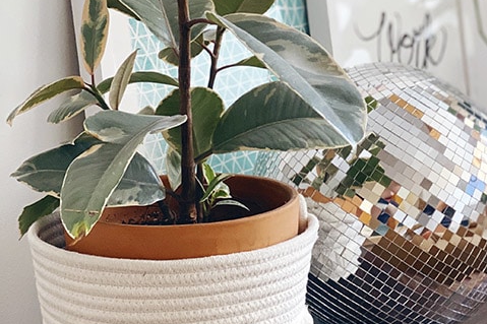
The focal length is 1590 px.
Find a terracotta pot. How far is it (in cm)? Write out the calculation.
Position in the image: (198, 235)
Edge pixels: (68, 247), (298, 210)
Apparent size = √((298 - 68)² + (247 - 210)²) = 233 px
Actual size ≈ 20.0 cm
Distance = focal length × actual size / apparent size = 1590 × 20.0 / 233 = 136.5 cm
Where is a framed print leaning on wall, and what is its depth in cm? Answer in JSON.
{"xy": [394, 12], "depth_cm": 201.7}
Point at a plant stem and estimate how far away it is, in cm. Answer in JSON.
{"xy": [186, 99], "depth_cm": 137.4}
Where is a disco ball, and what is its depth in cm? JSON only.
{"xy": [409, 210], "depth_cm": 155.7}
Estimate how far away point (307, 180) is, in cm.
158.0
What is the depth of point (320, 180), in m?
1.571
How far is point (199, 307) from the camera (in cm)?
134.8
